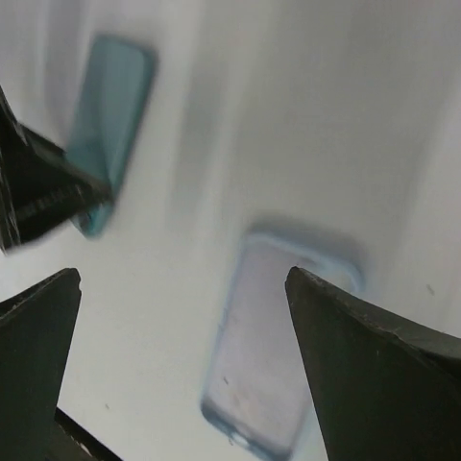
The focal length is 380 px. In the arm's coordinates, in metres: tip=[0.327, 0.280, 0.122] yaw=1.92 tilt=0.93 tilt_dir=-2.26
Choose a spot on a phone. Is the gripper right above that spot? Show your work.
Phone: at (256, 399)
Going straight down, the gripper lands at: (278, 241)
Error right in the picture ≈ -0.014 m
Error up in the picture ≈ -0.111 m
Picture right, in the arm's axes = (cos(yaw), sin(yaw)) = (cos(1.92), sin(1.92)) = (-0.342, 0.940)
Picture up, in the arm's axes = (-sin(yaw), cos(yaw)) = (-0.940, -0.342)
Move = error right · picture right + error up · picture up = -0.014 · (-0.342, 0.940) + (-0.111) · (-0.940, -0.342) = (0.109, 0.025) m
New position = tip + move = (0.327, 0.280) + (0.109, 0.025) = (0.436, 0.305) m
Distance to move = √(0.109² + 0.025²) = 0.112 m
Lined up (within 0.02 m)? 0.112 ≥ 0.02, so no
